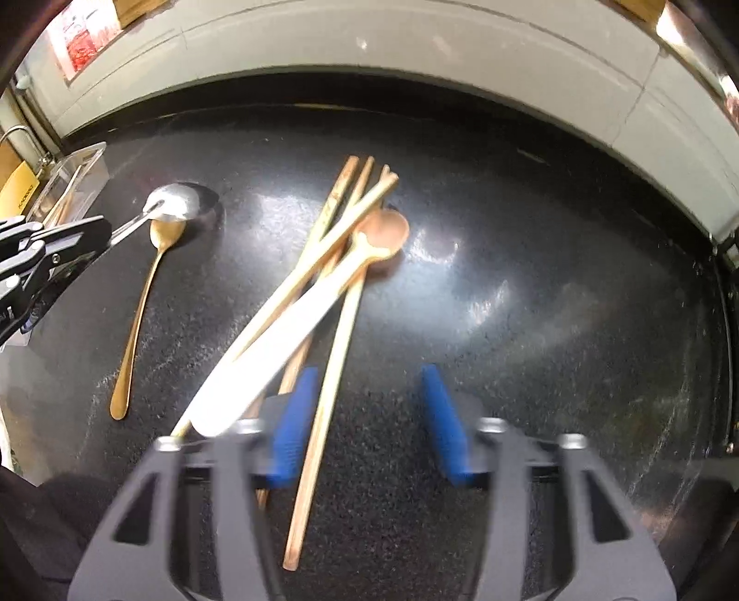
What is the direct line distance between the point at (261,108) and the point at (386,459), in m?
Just about 0.319 m.

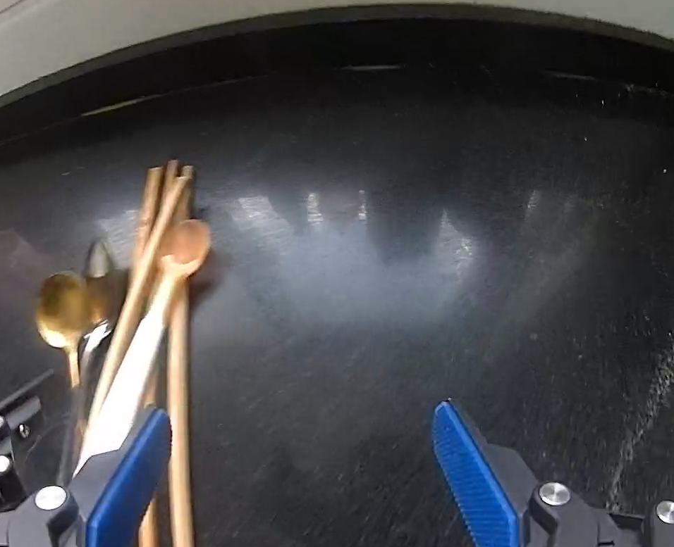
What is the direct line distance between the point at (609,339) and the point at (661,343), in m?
Just about 0.035 m.

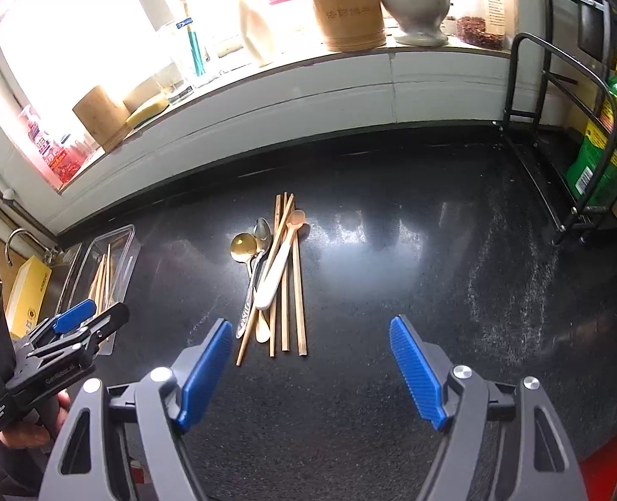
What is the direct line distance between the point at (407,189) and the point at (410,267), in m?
Just about 0.126 m.

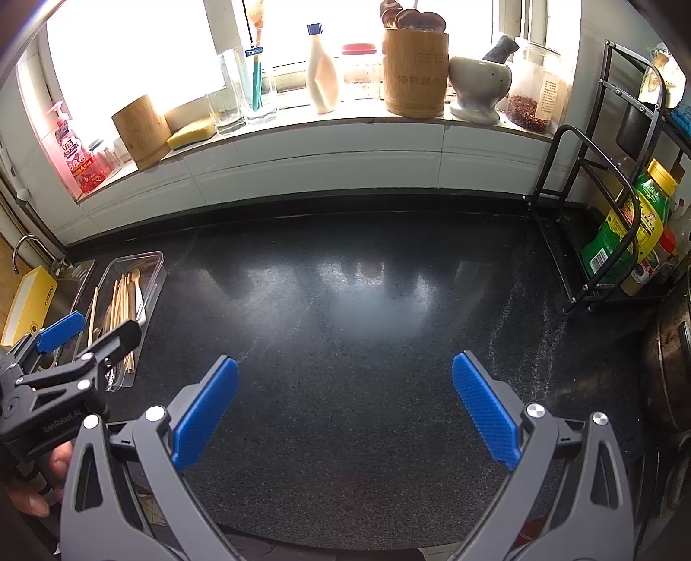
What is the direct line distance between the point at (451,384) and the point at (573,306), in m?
Just about 0.231 m.

